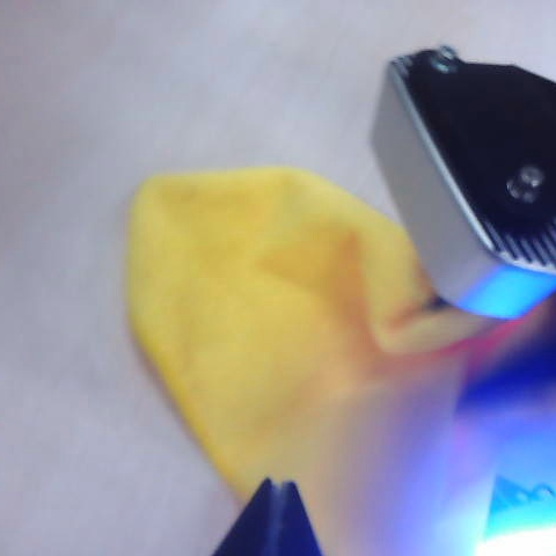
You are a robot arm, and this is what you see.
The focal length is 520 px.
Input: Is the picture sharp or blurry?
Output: Blurry, especially toward the lower right.
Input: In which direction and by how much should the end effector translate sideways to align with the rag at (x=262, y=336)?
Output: Left: 2.4cm.
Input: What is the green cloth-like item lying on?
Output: It's yellow, not green, and lies on a pale surface.
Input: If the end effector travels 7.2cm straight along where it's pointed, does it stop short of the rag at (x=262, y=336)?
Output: Yes.
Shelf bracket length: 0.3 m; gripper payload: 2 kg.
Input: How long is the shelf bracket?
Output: The shelf bracket is 0.3 m long.
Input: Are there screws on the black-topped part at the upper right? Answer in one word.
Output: Yes
